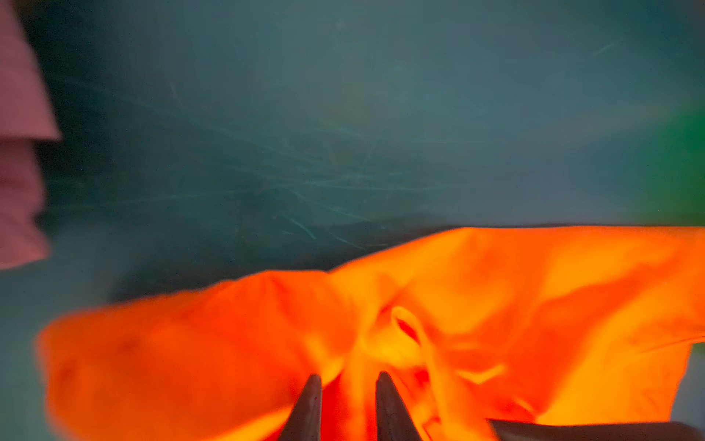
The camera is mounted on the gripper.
(1) Depth-wise, which is further back, point (614, 107) or point (637, 210)?
Solution: Point (637, 210)
(2) What's the z-distance of point (64, 352) from the camera?
Solution: Roughly 8.9 centimeters
(3) Compute the depth of point (618, 88) in camera coordinates.
Solution: Roughly 17.1 centimeters
(4) Can you measure point (64, 352) to point (108, 154)?
Solution: Roughly 6.9 centimeters
(5) Kindly provide the distance between point (618, 88) and point (126, 43).
Solution: Roughly 27.8 centimeters
(6) How far into the scene is point (126, 43), counting from the camera?
Solution: Roughly 8.2 centimeters
(7) Which is further into the scene, point (550, 208) or point (108, 154)?
Solution: Point (550, 208)
